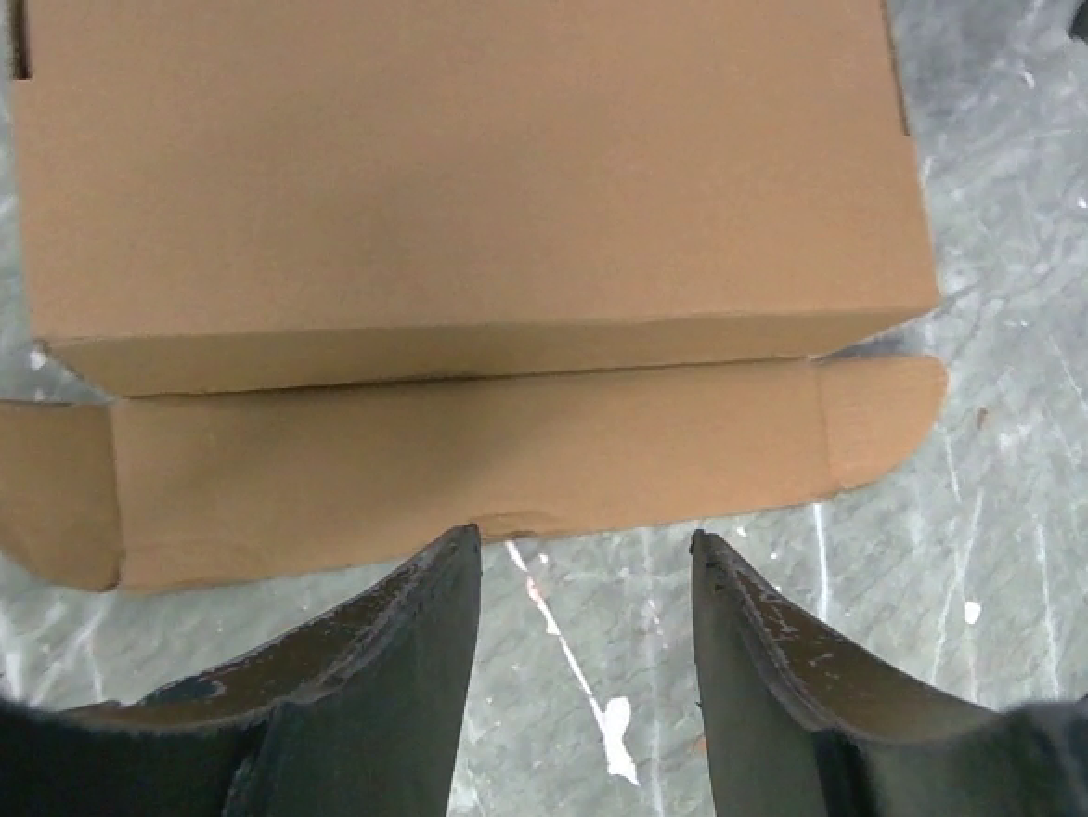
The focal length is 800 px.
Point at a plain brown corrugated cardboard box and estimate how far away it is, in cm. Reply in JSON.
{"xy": [426, 190], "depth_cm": 21.4}
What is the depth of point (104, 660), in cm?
23.6
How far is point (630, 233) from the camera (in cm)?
23.4
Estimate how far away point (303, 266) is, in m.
0.202
